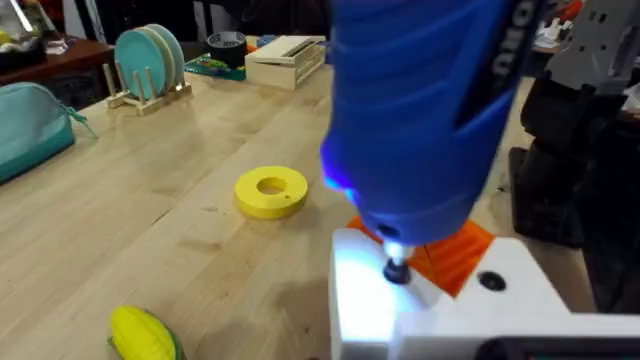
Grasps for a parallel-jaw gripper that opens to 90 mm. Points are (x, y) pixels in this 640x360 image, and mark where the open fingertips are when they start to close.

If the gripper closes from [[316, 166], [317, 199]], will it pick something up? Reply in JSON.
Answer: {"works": false, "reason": "misses"}

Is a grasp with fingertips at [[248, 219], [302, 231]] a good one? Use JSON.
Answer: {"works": false, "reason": "slips"}

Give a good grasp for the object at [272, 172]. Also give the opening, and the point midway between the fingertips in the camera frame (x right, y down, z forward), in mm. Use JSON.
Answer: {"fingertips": [[260, 228], [272, 192]], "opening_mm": 67, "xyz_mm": [-60, 31, 434]}

